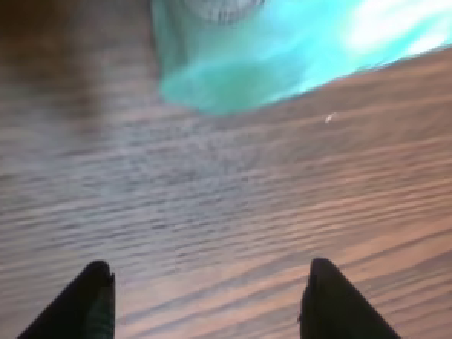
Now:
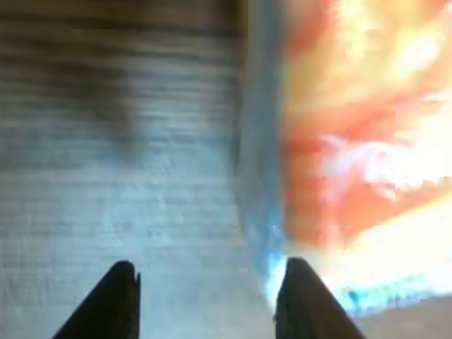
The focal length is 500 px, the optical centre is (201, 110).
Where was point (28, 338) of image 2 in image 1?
out of view
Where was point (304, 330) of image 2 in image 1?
on the gripper
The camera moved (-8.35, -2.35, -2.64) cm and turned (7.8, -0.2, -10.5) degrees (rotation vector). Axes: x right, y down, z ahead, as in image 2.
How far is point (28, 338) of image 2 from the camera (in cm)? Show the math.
Same point in image 1: out of view, so can't triangulate
Depth ≈ 13.4 cm
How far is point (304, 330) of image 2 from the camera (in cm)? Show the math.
Same point in image 1: it moves with the camera, so can't triangulate
Depth ≈ 6.6 cm
